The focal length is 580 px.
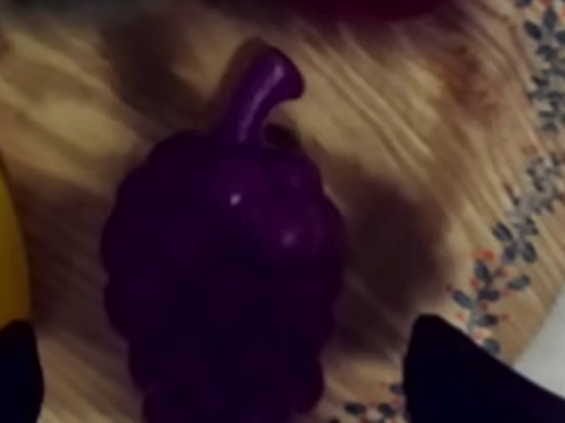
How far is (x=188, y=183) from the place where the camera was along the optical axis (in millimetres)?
131

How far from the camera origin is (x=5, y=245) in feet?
0.522

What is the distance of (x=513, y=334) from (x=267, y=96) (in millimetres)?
112

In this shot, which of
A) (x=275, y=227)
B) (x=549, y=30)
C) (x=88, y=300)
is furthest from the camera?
(x=88, y=300)

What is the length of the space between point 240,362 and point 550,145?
0.113 m

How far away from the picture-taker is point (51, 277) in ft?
0.583

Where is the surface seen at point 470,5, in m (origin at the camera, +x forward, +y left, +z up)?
(0.158, -0.056, 0.061)

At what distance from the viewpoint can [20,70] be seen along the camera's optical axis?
0.538ft

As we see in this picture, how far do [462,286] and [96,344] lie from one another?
0.396 ft

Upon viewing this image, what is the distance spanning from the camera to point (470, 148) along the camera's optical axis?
0.168m

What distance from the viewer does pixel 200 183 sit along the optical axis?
5.10 inches

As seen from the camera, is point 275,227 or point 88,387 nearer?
point 275,227

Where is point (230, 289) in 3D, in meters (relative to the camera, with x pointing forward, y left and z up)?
(0.129, 0.012, -0.018)

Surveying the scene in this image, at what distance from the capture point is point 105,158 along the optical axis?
0.561 ft

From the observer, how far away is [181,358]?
0.136 m

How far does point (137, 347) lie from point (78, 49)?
91 millimetres

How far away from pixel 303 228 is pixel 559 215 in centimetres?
9.3

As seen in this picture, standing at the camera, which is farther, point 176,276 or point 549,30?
point 549,30

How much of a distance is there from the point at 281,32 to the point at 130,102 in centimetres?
5.0

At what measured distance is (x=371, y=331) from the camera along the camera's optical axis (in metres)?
0.180

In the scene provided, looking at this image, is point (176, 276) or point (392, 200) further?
point (392, 200)

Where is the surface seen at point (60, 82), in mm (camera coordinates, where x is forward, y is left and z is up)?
(166, 68, 40)

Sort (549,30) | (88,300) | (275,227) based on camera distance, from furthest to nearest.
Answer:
(88,300) → (549,30) → (275,227)
